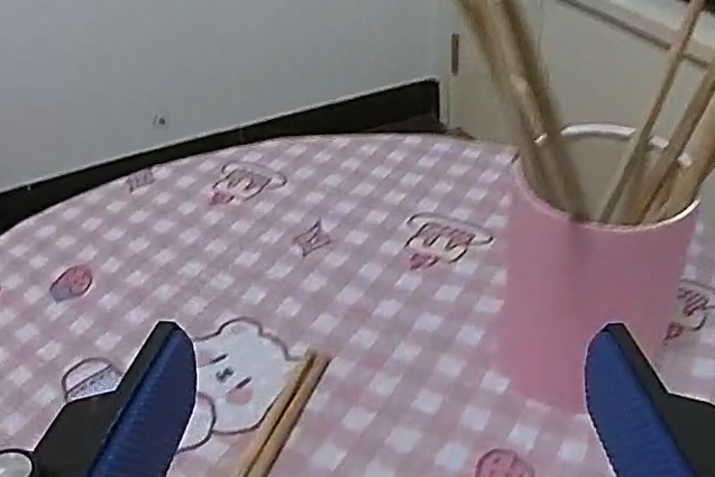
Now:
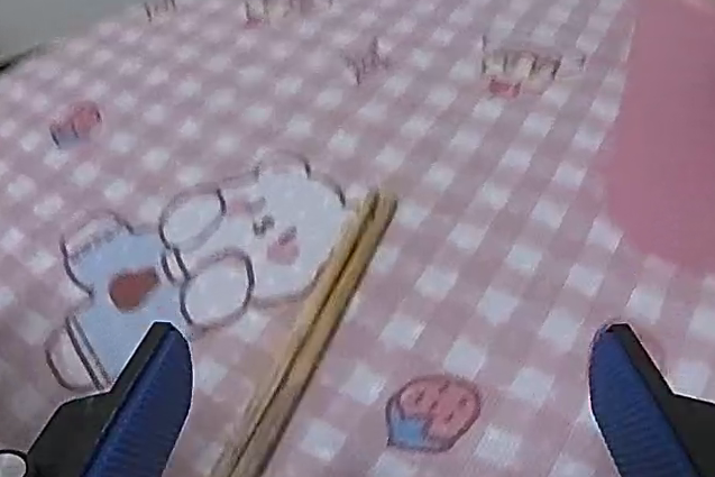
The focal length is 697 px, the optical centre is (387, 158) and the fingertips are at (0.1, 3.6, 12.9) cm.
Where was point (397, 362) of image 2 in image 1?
out of view
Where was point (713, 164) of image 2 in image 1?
[569, 329]
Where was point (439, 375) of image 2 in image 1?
out of view
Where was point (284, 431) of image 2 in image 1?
out of view
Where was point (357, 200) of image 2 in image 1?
[298, 356]
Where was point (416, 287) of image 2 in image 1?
[342, 423]
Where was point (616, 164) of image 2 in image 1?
[506, 327]
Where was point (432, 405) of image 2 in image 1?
out of view
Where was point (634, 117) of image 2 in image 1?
[517, 292]
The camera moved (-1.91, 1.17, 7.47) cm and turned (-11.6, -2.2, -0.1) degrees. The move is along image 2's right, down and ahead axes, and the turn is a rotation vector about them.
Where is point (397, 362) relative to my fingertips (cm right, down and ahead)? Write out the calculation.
In image 1: out of view, so can't triangulate
Depth by eye ≈ 22.2 cm
Right of the camera ≈ 0.3 cm
Down from the camera ≈ 6.7 cm
From the fingertips = (right, down, depth) − fingertips = (0.3, 6.7, 22.2) − (0.1, 3.6, 12.9) = (0.2, 3.1, 9.3) cm
Between the fingers? no
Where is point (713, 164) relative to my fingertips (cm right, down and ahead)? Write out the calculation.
In image 1: (569, 329)
Lens distortion: too large to triangulate
Depth by eye ≈ 20.7 cm
Right of the camera ≈ 10.5 cm
Down from the camera ≈ 0.2 cm
From the fingertips = (right, down, depth) − fingertips = (10.5, 0.2, 20.7) − (0.1, 3.6, 12.9) = (10.4, -3.4, 7.8) cm
Between the fingers? no
